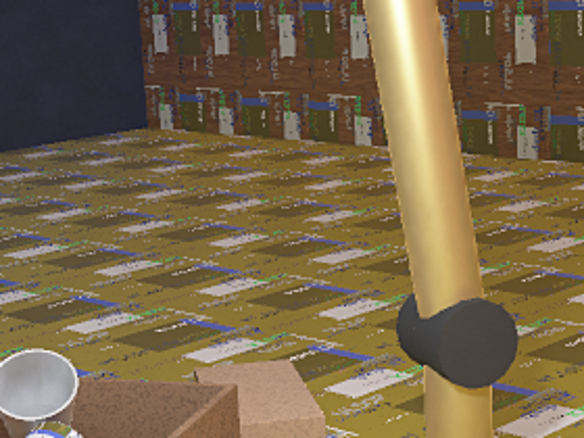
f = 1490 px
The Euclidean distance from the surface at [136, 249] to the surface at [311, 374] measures 0.96 meters.
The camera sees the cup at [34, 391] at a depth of 1.59 meters.
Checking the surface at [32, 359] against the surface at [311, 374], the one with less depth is the surface at [32, 359].
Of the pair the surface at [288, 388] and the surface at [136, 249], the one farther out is the surface at [136, 249].
